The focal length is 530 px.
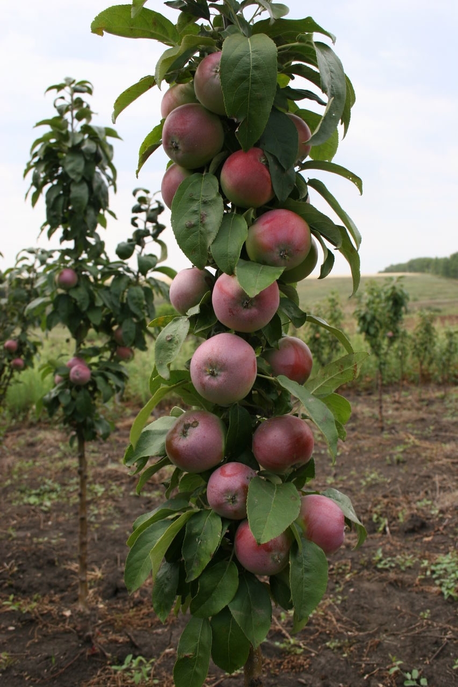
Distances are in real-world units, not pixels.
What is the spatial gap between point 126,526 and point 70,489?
120 cm

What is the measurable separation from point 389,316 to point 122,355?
5981 millimetres

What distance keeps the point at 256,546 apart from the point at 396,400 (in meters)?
8.77

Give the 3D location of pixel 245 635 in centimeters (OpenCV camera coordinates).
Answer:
(3, 57, 104)

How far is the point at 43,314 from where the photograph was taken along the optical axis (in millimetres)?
3408

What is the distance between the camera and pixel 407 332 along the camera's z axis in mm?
10648

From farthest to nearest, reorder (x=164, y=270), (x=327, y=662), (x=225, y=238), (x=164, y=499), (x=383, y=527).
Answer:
1. (x=164, y=499)
2. (x=383, y=527)
3. (x=164, y=270)
4. (x=327, y=662)
5. (x=225, y=238)

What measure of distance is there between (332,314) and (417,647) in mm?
7087

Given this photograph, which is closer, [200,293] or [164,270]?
[200,293]

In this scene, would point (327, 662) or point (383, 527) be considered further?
point (383, 527)

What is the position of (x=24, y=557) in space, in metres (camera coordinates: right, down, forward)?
(-1.43, 1.50, 3.71)

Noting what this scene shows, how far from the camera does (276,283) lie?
103 centimetres

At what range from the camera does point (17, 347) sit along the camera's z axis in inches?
196

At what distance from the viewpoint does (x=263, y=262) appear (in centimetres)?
100

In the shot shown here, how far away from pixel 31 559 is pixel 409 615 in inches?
98.4

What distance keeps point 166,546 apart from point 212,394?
320 millimetres

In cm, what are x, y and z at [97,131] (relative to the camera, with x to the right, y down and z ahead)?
(-69, -111, 276)

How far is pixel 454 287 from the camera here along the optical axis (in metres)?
22.4

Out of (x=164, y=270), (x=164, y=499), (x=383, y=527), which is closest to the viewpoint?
(x=164, y=270)

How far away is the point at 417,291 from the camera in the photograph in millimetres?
21359

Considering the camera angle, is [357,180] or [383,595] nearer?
[357,180]

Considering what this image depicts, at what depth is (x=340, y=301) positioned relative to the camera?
9.74 meters

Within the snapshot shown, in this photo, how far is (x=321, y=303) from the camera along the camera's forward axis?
10305 millimetres
